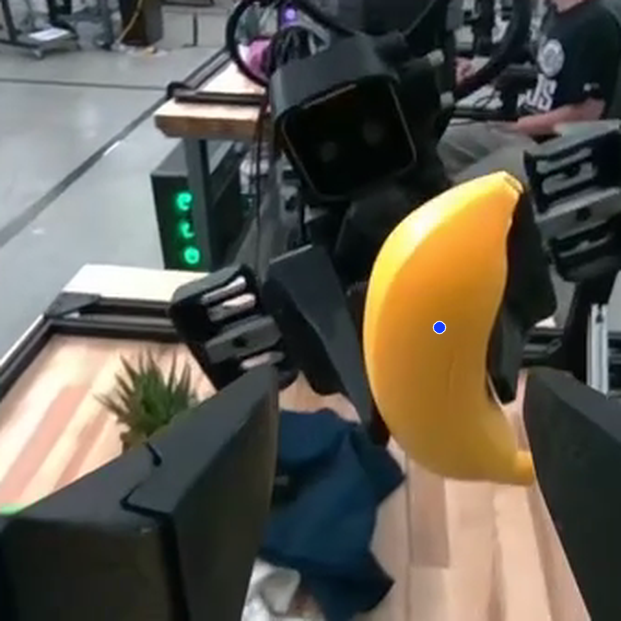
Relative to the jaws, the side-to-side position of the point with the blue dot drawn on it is 0.9 centimetres to the right.
